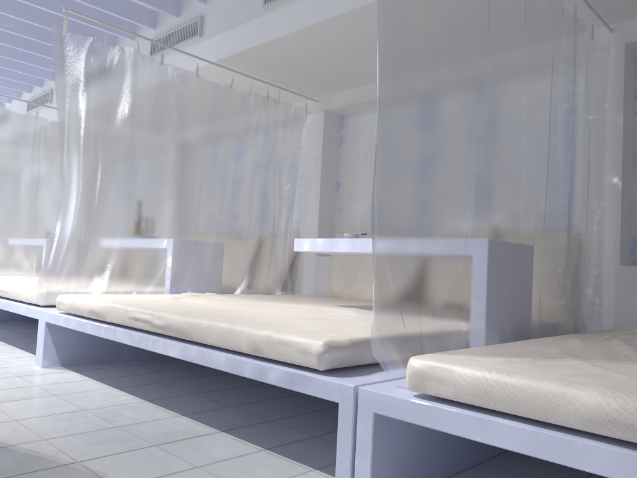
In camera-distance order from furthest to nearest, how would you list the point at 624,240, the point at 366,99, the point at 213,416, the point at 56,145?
1. the point at 56,145
2. the point at 366,99
3. the point at 624,240
4. the point at 213,416

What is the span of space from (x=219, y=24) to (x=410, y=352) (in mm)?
3097

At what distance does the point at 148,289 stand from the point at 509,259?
2252 millimetres

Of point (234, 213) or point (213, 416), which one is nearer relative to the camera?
point (213, 416)

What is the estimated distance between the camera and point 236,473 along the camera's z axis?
1.59m

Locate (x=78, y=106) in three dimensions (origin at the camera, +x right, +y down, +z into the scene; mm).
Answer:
(-1348, -747, 3101)

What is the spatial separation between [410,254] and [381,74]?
52 cm

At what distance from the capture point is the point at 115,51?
3275mm

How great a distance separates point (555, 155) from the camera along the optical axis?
7.91 feet

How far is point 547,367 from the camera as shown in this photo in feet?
4.18

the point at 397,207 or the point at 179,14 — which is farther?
the point at 179,14

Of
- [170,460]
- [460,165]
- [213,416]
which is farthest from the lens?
[213,416]

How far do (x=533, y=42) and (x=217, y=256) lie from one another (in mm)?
2392

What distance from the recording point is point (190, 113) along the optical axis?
3602mm

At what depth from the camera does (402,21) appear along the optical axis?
5.12 feet

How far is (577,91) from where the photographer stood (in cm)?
260

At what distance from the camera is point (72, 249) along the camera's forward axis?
3063mm

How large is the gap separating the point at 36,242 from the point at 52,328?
96.1 inches

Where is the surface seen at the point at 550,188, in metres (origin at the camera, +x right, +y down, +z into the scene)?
(1.01, -0.22, 2.41)

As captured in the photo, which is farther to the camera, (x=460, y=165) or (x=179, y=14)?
(x=179, y=14)

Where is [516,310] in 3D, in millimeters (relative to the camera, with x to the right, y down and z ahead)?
(766, 279, 2139)

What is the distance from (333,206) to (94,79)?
207 centimetres

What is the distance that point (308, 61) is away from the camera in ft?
12.3
